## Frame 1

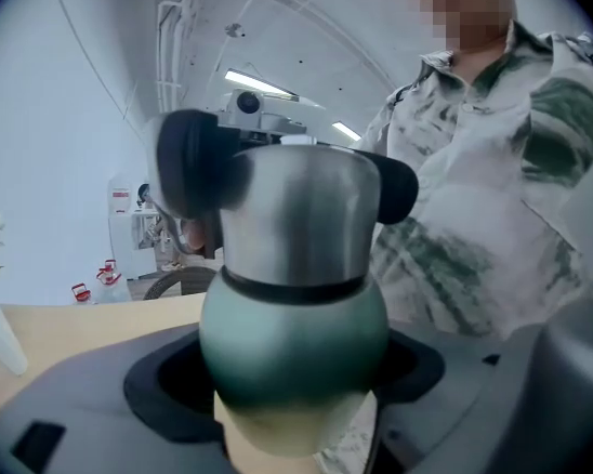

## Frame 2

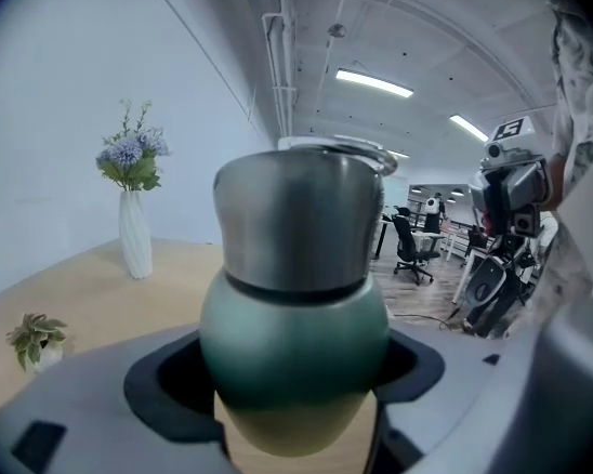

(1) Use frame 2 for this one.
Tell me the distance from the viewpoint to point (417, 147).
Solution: It's roughly 467.7 centimetres from the lens.
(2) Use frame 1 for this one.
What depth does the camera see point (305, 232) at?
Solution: Maybe 5.9 centimetres.
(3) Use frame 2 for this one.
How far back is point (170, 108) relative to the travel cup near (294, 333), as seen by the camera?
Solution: The gap is 67.8 centimetres.
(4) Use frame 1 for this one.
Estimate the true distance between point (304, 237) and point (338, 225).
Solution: 1.4 centimetres or so.
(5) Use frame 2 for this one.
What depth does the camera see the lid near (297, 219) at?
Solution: It's roughly 6.2 centimetres from the lens.
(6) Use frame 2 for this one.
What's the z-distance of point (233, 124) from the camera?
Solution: The depth is 181.1 centimetres.
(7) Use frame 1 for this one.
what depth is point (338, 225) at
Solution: Depth: 6.2 centimetres.
